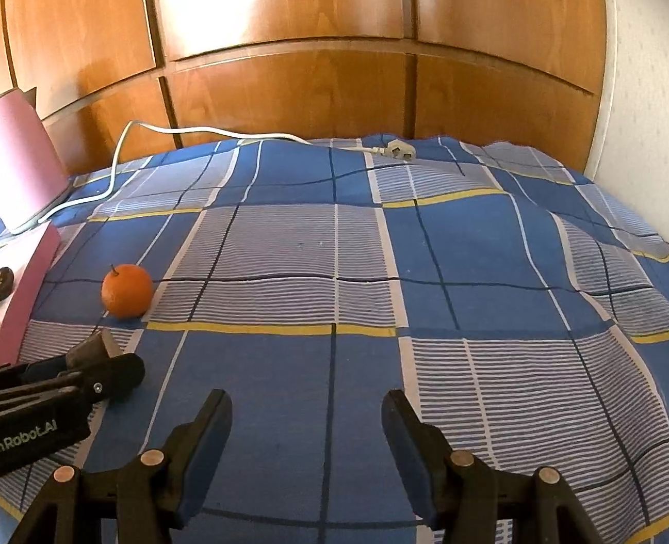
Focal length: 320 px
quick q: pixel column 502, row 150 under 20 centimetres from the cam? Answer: Nope.
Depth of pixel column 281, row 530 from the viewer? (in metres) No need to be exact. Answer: Depth: 0.10 metres.
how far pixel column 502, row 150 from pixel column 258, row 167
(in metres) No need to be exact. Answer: Looks like 0.38 metres.
